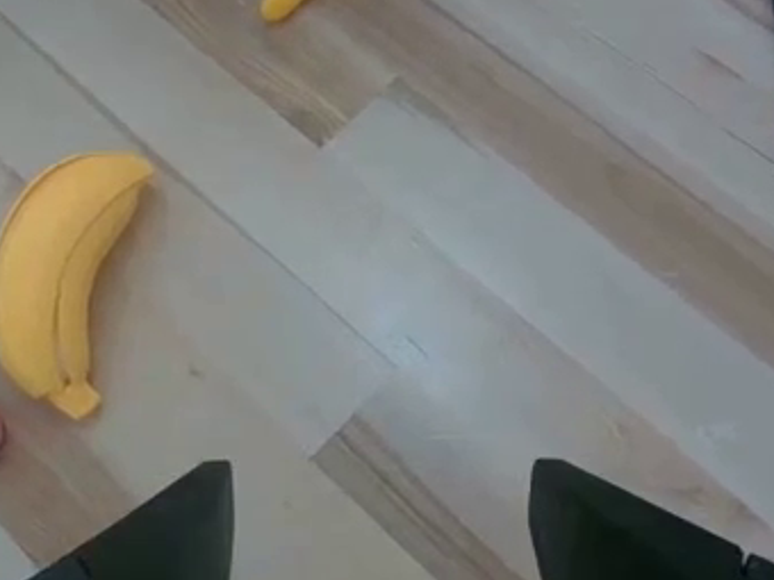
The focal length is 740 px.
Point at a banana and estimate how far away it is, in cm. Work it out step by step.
Pixel: (71, 214)
Opposite edges: (30, 393), (84, 156)
Apparent span = √((84 - 30)² + (393 - 156)²) = 243 px
Actual span ≈ 8.6 cm
Distance = focal length · actual span / apparent span = 740 · 8.6 / 243 = 26.2 cm
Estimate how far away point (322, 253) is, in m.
0.272
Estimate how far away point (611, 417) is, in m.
0.250
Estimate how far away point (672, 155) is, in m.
0.275
